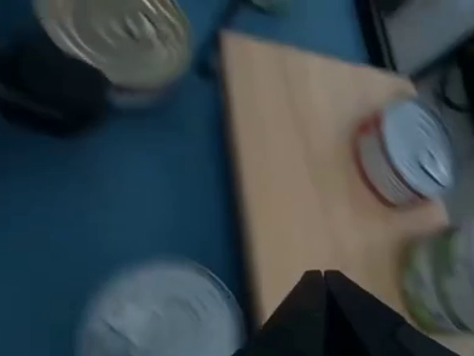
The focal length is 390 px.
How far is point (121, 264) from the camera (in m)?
0.238
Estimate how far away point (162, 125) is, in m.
0.275
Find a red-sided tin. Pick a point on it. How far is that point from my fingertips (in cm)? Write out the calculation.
Where the fingertips would meet: pixel (322, 286), depth ~ 10.9 cm
Red-sided tin: pixel (400, 138), depth ~ 28.6 cm
Forward = object depth - fingertip depth = 28.6 - 10.9 = 17.7 cm
Right of the fingertips ~ 7.5 cm
Down from the fingertips ~ -7.7 cm
Distance = sqrt(forward**2 + right**2 + down**2) = sqrt(17.7**2 + 7.5**2 + (-7.7)**2) = 20.7 cm
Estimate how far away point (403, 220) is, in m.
0.310
